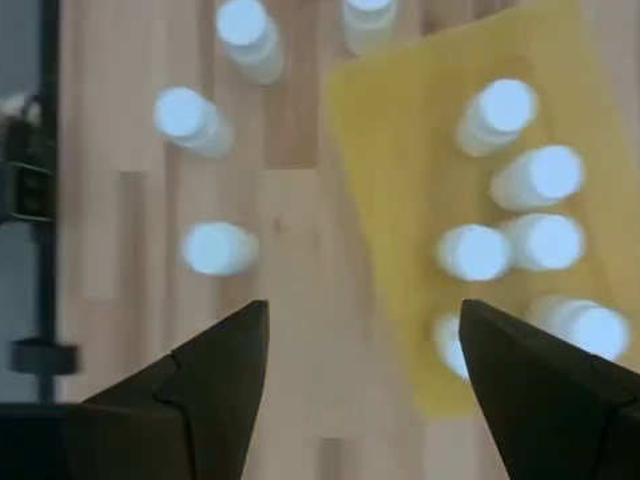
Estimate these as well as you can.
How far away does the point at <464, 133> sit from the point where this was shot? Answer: approximately 33.0 cm
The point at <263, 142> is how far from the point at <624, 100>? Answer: approximately 29.9 cm
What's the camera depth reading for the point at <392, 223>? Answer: approximately 36.0 cm
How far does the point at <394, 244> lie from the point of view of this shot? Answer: approximately 35.9 cm
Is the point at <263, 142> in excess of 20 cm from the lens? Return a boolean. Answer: true
